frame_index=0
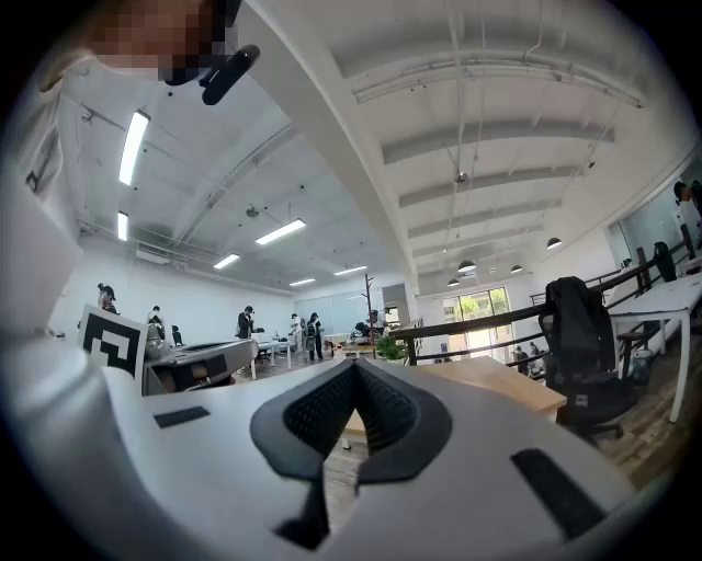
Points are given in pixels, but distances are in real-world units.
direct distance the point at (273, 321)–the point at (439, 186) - 23.2 feet
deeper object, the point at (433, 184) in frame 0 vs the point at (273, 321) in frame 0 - The point at (273, 321) in frame 0
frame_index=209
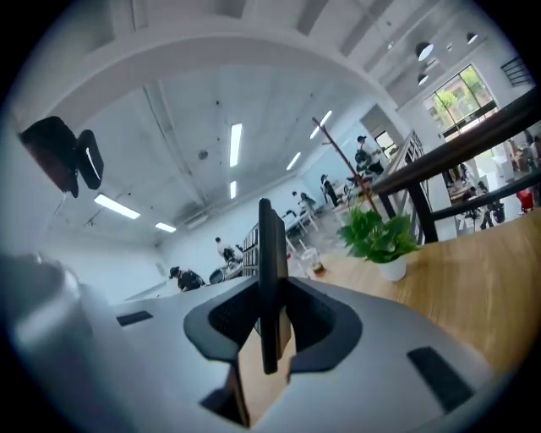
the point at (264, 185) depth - 20.3 feet
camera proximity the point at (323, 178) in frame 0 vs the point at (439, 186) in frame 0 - The point at (323, 178) in frame 0
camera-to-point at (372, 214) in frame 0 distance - 5.2 feet
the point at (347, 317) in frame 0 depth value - 20.4 feet
